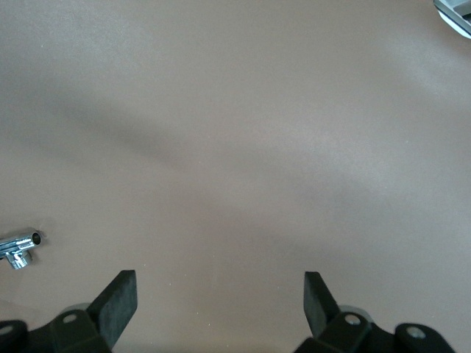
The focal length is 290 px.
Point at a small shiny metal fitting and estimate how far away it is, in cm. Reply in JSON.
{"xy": [18, 248], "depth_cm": 32.0}
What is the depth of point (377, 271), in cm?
40.6
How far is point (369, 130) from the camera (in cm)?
34.7
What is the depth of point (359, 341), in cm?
9.3
